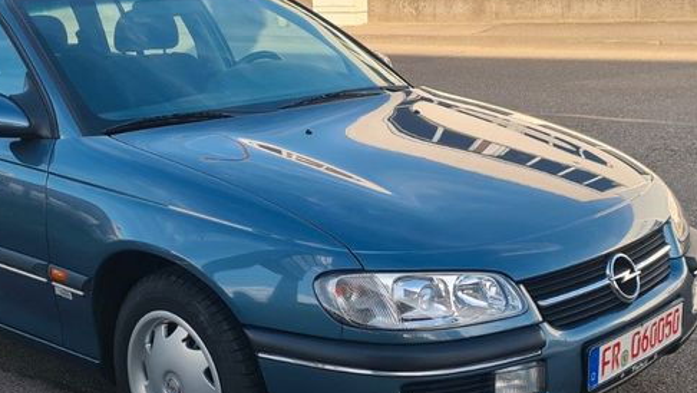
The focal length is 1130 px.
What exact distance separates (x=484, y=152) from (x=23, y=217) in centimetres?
158

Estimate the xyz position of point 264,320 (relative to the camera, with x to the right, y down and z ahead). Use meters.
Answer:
(-0.24, 0.35, 3.18)

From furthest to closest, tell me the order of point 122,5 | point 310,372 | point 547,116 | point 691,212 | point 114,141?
point 547,116
point 691,212
point 122,5
point 114,141
point 310,372

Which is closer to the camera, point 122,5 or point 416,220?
point 416,220

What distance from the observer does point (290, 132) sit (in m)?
3.89

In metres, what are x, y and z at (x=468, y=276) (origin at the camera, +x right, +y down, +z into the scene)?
(0.33, 0.22, 3.09)

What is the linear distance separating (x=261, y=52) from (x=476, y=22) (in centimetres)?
1322

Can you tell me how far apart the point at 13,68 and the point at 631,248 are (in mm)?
2249

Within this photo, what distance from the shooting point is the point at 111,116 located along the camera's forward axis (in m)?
3.89

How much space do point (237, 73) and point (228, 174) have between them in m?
1.00

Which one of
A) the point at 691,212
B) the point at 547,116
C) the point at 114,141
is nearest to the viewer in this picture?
the point at 114,141

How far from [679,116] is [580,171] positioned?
238 inches

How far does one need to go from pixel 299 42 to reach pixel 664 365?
2.00m

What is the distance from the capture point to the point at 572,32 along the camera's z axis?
1557cm

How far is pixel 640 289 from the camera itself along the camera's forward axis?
3453 mm

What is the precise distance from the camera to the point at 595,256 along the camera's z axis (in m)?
3.31

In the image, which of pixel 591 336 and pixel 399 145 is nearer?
pixel 591 336

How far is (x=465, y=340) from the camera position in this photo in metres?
3.05

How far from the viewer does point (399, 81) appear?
4.91m

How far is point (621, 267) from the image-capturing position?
133 inches

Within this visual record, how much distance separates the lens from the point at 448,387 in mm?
3066

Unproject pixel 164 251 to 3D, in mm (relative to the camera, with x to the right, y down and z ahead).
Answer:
(-548, 165, 3380)
